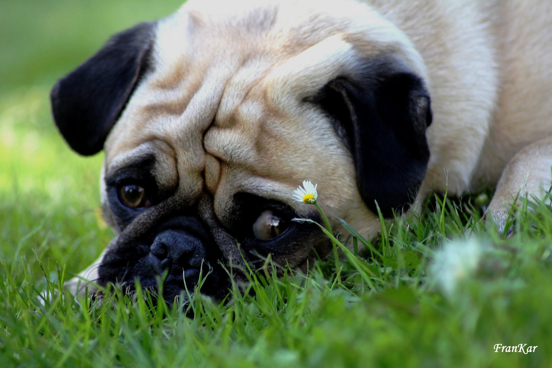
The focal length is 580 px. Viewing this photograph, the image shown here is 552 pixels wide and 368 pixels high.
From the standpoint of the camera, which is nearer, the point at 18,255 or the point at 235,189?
the point at 235,189

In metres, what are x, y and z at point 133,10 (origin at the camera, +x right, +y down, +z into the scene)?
(-3.62, -4.39, 14.59)

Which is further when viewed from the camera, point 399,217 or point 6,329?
point 399,217

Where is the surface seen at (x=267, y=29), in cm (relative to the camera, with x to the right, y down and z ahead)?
(-4, -77, 288)

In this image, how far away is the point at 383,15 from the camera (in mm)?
3105

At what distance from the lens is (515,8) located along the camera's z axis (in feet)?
11.0

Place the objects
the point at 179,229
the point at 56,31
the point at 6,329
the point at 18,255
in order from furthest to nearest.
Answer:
the point at 56,31 → the point at 18,255 → the point at 179,229 → the point at 6,329

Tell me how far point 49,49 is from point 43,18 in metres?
3.08

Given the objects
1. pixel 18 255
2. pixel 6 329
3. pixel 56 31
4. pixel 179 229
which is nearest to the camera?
pixel 6 329

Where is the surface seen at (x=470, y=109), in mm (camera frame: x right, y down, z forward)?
(1033, -398, 3068)

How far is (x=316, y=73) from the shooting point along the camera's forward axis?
105 inches

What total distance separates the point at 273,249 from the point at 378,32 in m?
1.22

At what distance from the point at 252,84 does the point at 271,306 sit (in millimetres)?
1158

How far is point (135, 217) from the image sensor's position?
2764 mm

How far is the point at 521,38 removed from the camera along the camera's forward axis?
327 cm

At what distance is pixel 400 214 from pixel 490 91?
0.98 meters

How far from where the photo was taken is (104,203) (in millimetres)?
3223

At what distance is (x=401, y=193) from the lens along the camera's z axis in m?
2.55

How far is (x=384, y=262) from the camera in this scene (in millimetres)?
2135

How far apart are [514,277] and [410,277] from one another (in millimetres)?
405

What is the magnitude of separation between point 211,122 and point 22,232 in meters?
1.70

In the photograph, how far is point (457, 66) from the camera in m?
3.11
